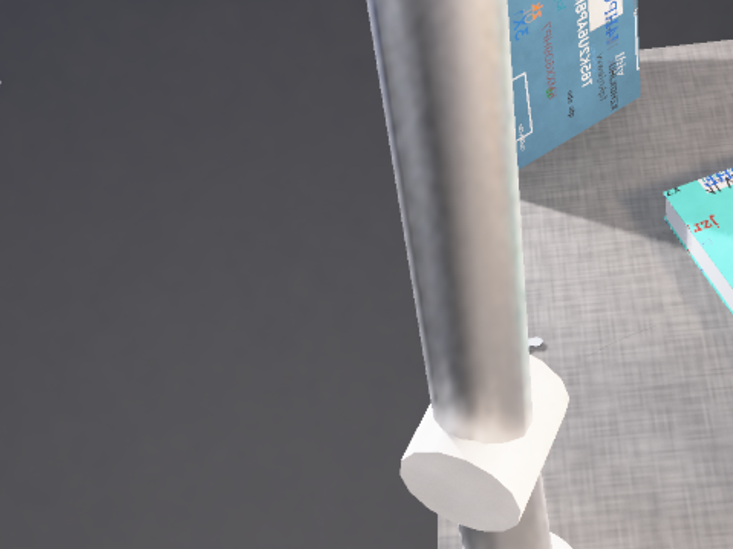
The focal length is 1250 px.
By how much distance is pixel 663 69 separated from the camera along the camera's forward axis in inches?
41.49

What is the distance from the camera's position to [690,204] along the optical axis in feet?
2.96

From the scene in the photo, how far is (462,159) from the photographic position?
443mm

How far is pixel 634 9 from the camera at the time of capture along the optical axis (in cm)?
96.8

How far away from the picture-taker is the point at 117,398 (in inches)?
77.14

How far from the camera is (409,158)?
1.479ft

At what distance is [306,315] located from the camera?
2.00 metres

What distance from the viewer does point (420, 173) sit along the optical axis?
45.3 cm
